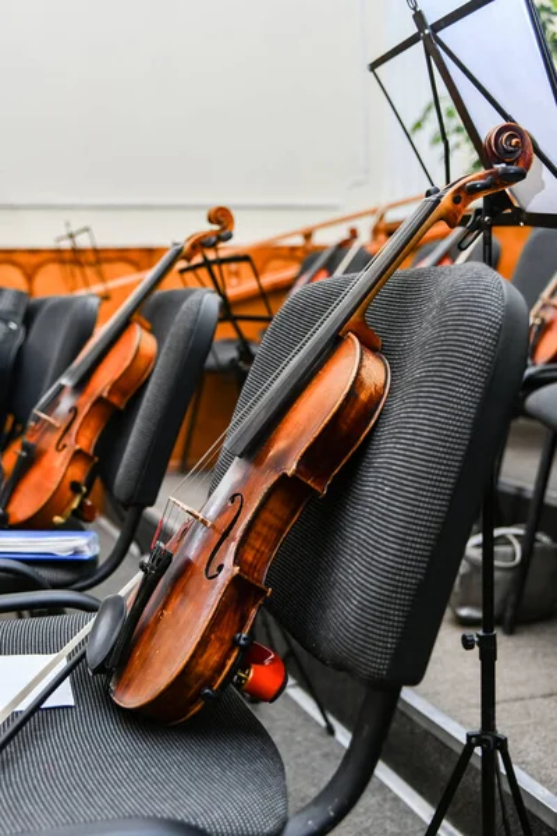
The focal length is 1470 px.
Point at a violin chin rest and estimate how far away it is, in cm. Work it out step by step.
Pixel: (105, 633)
Opposite edges: (92, 673), (117, 595)
Apparent size = √((117 − 92)² + (673 − 595)²) = 82 px
Physical size ≈ 6.1 cm
Depth = focal length × physical size / apparent size = 1470 × 6.1 / 82 = 109.4 cm
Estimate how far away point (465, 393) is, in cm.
97.7
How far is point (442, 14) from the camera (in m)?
1.344
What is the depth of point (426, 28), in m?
1.357
